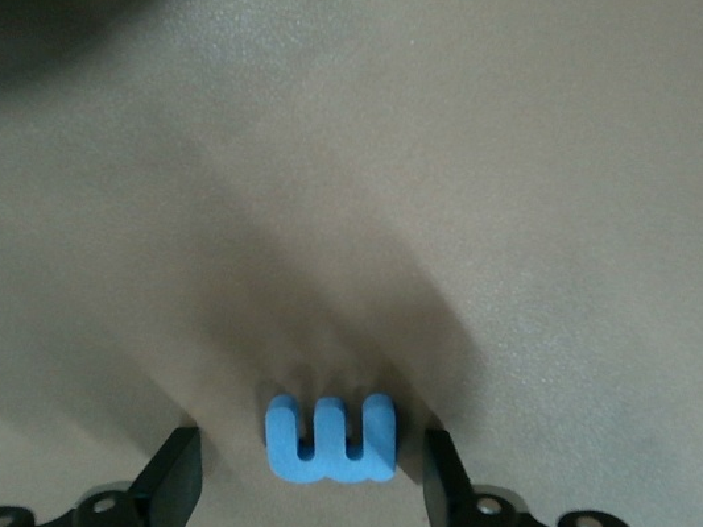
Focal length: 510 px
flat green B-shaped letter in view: False
blue letter in view: True
estimated depth of the surface at (70, 272): 13.5 cm
